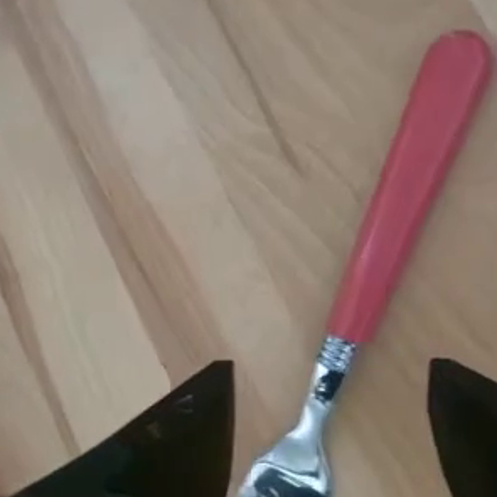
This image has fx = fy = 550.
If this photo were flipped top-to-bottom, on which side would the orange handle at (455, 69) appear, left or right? right
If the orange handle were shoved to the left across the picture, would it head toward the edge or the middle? the middle
